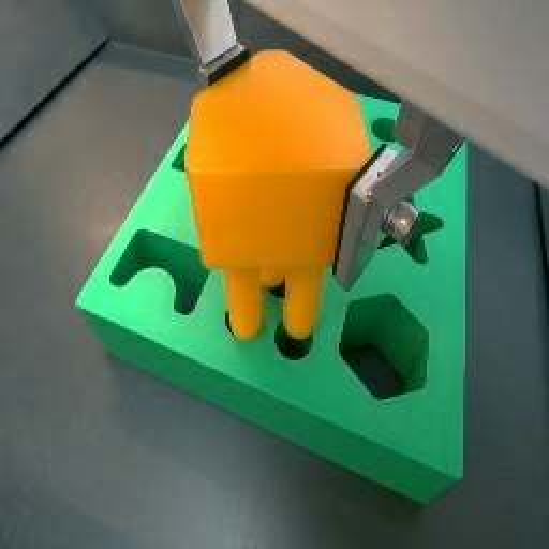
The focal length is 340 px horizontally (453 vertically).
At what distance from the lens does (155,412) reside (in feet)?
0.74

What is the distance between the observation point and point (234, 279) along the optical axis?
0.523 feet

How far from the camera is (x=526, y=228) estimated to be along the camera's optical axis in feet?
0.97

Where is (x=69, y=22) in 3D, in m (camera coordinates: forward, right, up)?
(0.433, -0.260, 0.247)

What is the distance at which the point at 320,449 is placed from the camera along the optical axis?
203 mm

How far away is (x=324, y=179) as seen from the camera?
11.2 centimetres

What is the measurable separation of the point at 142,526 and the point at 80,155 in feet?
0.96

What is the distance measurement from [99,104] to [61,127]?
48mm

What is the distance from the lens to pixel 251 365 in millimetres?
188

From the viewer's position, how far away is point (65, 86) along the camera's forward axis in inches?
16.55

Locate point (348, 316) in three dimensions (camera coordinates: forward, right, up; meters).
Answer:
(0.215, 0.051, -0.020)

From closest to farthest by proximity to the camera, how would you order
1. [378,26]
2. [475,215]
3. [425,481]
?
[378,26]
[425,481]
[475,215]

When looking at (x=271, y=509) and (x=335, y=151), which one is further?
(x=271, y=509)

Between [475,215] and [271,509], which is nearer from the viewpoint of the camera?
[271,509]

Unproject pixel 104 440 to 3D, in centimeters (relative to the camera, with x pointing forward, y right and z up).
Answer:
(21.9, -10.9, -8.3)

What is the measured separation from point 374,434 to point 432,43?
0.14 m

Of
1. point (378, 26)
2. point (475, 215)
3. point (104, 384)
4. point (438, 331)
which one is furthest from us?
point (475, 215)

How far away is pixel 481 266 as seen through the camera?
0.28 meters

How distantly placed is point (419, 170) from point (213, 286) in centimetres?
14.6

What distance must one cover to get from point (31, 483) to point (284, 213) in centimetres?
21.1

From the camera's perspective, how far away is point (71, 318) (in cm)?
26.2

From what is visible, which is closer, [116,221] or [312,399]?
[312,399]
